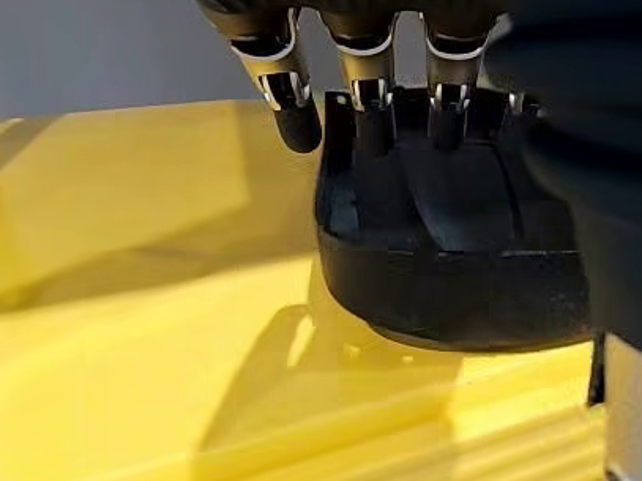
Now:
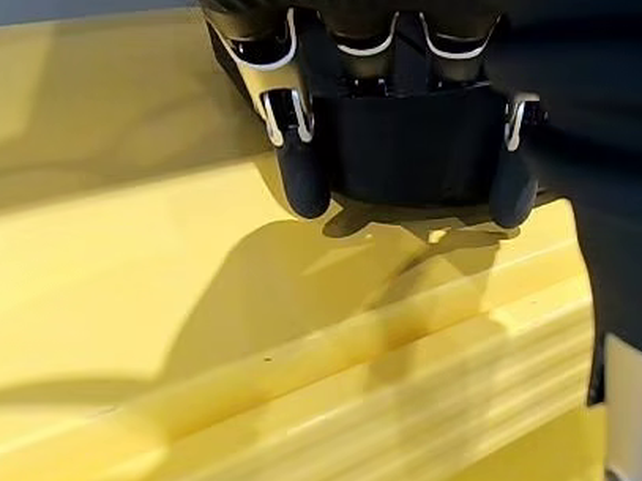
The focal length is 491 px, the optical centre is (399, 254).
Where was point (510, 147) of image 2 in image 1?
hidden
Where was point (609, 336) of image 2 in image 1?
on the gripper
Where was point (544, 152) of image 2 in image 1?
on the gripper
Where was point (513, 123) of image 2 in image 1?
hidden
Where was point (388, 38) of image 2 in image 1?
on the gripper
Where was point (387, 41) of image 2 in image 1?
on the gripper
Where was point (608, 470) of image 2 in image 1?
on the gripper
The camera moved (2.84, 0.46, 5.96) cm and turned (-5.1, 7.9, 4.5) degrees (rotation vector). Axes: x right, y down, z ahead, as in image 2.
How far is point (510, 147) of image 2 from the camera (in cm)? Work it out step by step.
In image 1: hidden, so can't triangulate
Depth ≈ 13.6 cm
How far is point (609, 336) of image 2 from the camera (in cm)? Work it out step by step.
In image 1: it moves with the camera, so can't triangulate
Depth ≈ 6.8 cm
